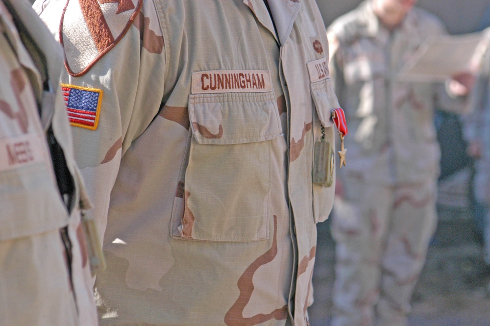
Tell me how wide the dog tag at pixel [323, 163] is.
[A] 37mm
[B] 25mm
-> B
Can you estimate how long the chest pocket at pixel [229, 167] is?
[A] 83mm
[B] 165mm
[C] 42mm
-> B
